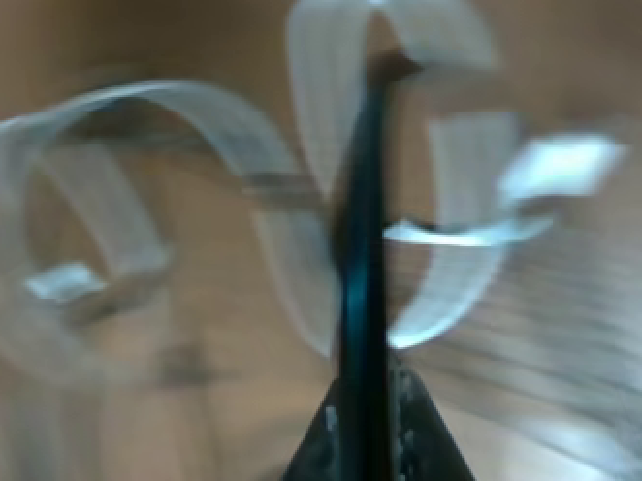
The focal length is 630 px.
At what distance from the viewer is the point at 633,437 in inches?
6.50

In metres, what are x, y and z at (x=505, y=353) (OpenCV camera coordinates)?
(0.057, 0.035, 0.192)

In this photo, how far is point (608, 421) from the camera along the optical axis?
17.0 centimetres

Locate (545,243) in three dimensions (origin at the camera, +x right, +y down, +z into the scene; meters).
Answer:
(0.065, 0.001, 0.179)

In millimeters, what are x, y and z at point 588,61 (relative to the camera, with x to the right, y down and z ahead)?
(73, -49, 165)

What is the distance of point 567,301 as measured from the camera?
17.6 cm

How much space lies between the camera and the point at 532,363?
0.608 feet

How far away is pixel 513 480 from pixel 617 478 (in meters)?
0.03

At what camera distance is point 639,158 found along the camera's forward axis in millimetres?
157

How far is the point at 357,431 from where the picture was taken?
0.253ft

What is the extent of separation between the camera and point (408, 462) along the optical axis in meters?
0.07

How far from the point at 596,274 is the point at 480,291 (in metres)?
0.04

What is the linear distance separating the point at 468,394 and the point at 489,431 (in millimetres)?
13

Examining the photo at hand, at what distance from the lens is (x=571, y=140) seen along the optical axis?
0.17 m

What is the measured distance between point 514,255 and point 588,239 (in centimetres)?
2.4

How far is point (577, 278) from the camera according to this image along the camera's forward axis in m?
0.17
